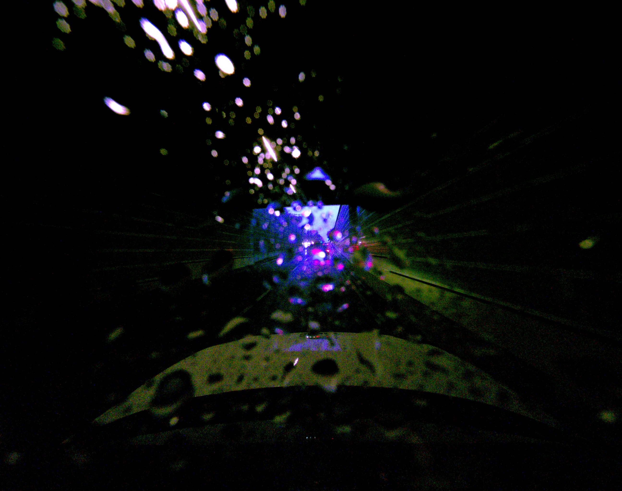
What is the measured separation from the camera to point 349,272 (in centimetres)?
1294

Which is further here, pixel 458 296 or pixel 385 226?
pixel 385 226

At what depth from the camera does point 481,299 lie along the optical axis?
3648mm

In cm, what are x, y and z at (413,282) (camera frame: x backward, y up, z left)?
(-639, -103, -269)

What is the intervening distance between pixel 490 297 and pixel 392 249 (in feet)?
15.9

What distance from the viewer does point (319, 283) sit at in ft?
30.4

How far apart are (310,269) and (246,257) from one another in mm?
5567

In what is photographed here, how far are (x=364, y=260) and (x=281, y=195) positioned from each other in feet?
23.7

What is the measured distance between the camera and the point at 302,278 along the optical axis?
35.3 ft

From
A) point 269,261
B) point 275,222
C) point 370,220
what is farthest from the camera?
point 275,222

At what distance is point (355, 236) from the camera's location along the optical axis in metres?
17.2

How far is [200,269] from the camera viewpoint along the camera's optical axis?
37.0ft

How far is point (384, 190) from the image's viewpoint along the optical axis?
29.7ft

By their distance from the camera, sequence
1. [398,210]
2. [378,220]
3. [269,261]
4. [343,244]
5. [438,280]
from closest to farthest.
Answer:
[438,280]
[398,210]
[378,220]
[269,261]
[343,244]

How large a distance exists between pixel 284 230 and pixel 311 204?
16.7m

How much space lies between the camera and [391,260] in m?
8.43

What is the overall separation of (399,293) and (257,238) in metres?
17.0

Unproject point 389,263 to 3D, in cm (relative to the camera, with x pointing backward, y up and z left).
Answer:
(-864, -72, -274)

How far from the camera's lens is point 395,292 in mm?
7215

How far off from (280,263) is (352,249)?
631 centimetres

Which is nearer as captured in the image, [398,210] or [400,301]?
[400,301]

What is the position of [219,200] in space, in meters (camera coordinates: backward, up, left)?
(-13.54, 2.51, 5.58)

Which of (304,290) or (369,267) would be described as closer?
(304,290)
